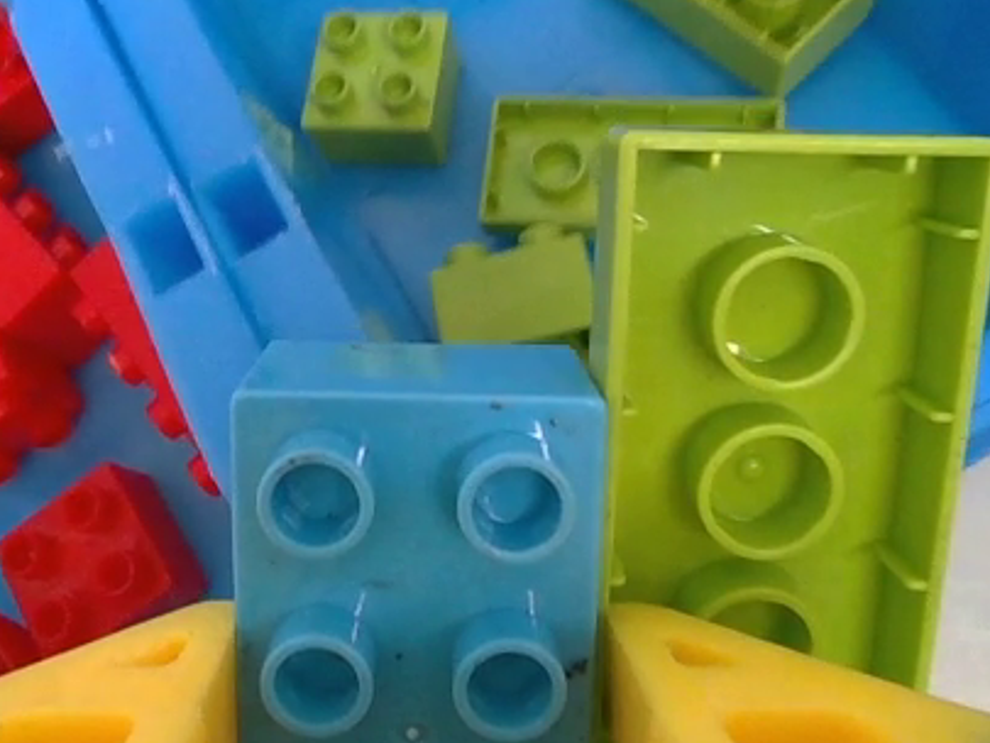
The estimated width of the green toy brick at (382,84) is 3 centimetres.
